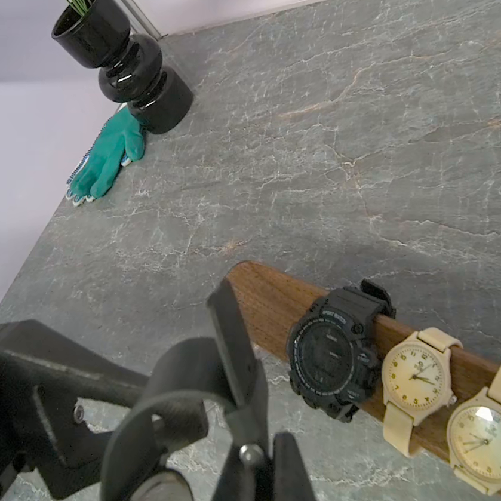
Would the sport watch go between two walls 3cm apart? Return a boolean.
Answer: False
